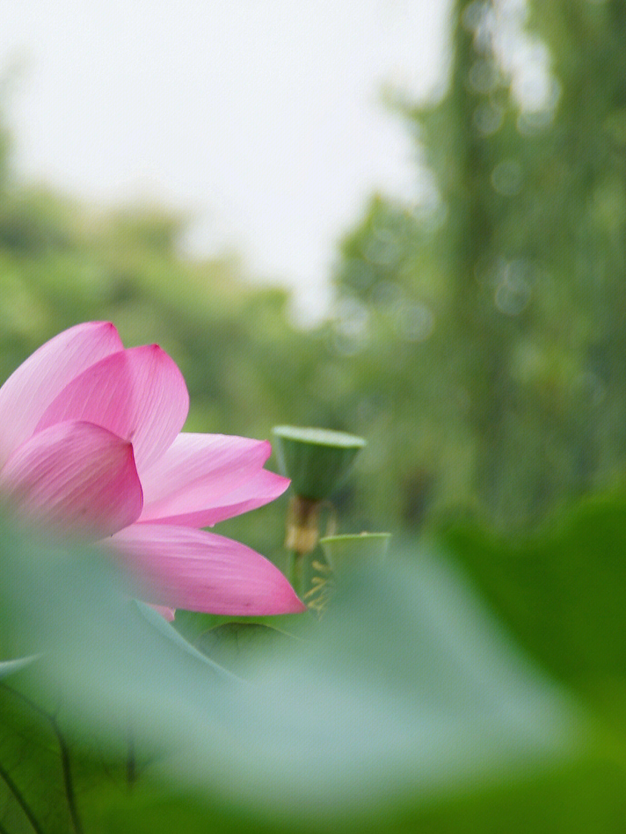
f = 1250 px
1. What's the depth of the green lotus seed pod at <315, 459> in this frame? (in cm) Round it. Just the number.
87
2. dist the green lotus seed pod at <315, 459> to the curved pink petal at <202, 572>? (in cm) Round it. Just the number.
21
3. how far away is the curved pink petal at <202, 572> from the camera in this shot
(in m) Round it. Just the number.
0.67
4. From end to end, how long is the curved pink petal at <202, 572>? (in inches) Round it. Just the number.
4
